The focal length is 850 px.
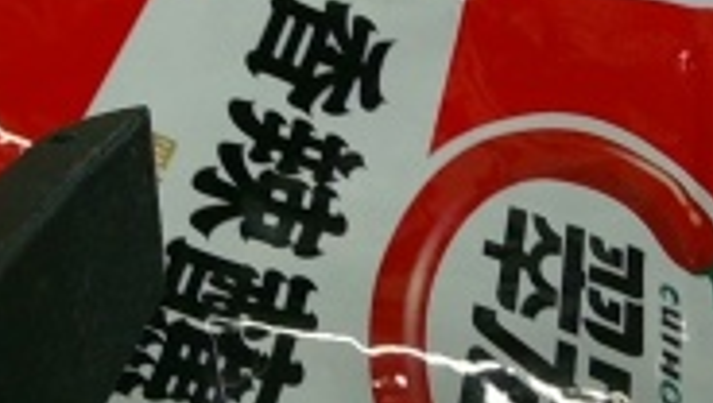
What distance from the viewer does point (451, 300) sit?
0.456 feet

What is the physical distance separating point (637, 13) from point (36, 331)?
0.141 m

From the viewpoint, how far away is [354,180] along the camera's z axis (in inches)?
5.93

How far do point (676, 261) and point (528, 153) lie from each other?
3.2 cm

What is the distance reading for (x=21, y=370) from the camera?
2.79 inches

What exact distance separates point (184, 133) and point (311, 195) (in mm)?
24

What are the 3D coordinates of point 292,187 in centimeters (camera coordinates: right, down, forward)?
(-1.1, -0.3, 14.8)

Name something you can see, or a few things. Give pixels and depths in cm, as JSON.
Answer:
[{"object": "chili logo", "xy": [567, 331], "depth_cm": 13.5}]

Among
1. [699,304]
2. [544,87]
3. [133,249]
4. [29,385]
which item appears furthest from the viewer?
[544,87]

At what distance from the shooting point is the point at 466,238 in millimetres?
145

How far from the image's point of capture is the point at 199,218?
5.60 inches

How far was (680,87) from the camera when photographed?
0.162m

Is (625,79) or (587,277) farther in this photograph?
(625,79)

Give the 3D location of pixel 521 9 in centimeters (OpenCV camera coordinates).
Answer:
(3.5, -4.1, 17.4)

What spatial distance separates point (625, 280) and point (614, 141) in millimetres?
30

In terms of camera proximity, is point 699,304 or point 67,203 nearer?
point 67,203

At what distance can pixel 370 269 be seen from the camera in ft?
0.465

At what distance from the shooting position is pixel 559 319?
0.136 metres
